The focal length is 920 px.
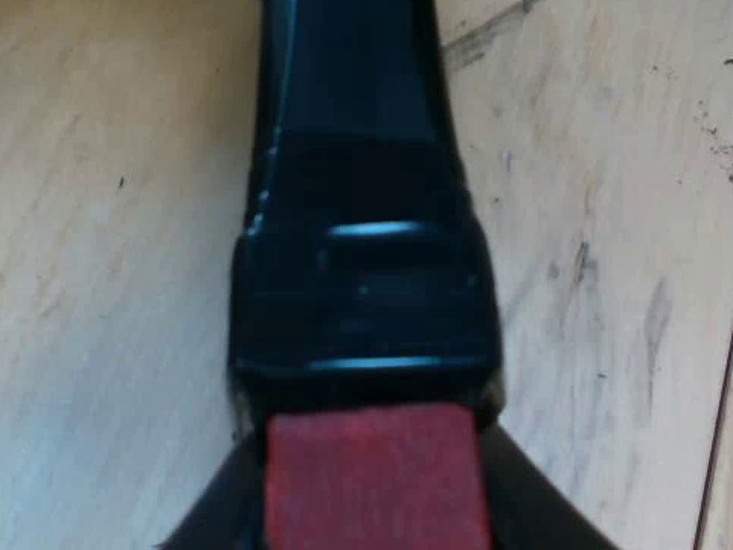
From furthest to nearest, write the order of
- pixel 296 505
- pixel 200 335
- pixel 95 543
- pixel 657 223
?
pixel 657 223, pixel 200 335, pixel 95 543, pixel 296 505

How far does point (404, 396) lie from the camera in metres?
0.089

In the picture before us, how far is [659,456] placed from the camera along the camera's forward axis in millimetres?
240

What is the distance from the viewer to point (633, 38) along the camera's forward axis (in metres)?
0.297

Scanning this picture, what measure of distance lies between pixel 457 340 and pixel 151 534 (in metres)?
0.159

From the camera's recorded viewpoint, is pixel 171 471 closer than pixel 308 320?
No

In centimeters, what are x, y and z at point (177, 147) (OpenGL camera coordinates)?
(-5.6, 3.8, -27.2)

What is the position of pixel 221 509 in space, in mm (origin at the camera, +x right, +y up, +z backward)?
(-15, -24, -94)

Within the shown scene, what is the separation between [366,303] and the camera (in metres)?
0.091

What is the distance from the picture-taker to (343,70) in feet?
0.364

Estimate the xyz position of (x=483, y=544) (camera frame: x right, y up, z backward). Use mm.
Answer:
(10, -24, -83)

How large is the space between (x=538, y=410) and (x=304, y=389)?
0.166 m

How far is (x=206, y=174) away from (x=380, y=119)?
0.559 feet

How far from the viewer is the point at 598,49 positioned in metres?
0.295

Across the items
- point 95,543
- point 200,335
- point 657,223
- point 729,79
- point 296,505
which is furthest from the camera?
point 729,79

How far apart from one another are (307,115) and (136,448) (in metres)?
0.151

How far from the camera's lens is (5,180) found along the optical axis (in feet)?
0.868

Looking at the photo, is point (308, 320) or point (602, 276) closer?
point (308, 320)

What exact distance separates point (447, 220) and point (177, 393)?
0.159 m

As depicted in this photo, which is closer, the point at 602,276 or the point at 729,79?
the point at 602,276

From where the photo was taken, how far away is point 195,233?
260 mm

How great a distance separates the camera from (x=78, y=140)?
0.271 m
